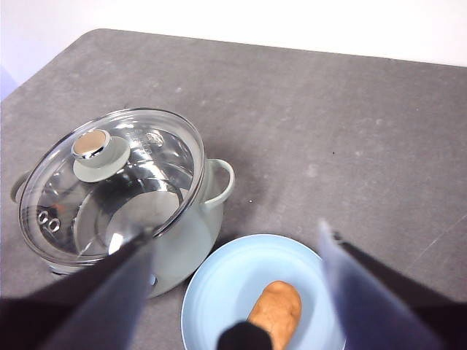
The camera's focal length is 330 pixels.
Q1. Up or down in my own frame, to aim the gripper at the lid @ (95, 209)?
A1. Move down.

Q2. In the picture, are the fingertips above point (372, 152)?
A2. No.

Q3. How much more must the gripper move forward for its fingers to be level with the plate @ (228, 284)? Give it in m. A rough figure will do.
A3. That'd be 0.24 metres.

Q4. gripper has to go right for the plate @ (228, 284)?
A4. No

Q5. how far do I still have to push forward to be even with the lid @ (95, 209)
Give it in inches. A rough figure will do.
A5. 13 inches forward.

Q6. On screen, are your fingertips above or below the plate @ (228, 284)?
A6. The fingertips appear above the plate @ (228, 284) in the image.

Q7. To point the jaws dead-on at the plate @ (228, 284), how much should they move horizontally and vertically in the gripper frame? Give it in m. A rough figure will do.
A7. It's 0.01 metres left and 0.22 metres down.

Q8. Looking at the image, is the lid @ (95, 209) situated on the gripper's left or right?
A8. For the lid @ (95, 209), it's left.

